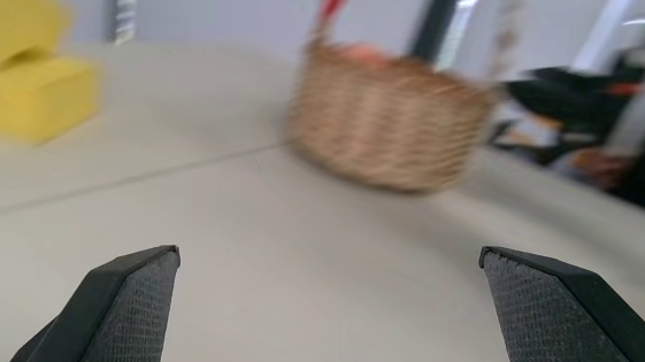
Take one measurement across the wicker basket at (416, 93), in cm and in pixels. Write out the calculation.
Physical size ≈ 16.9 cm
Opposite edges: (308, 44), (484, 124)
Apparent size = √((484 − 308)² + (124 − 44)²) = 193 px
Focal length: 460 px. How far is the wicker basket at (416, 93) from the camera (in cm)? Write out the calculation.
Depth = focal length × physical size ÷ apparent size = 460 × 16.9 ÷ 193 = 40.3 cm
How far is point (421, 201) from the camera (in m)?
0.429
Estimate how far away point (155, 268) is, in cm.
8.9
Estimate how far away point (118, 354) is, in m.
0.070
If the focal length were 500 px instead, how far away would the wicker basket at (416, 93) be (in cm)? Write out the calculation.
Depth = focal length × physical size ÷ apparent size = 500 × 16.9 ÷ 193 = 43.8 cm
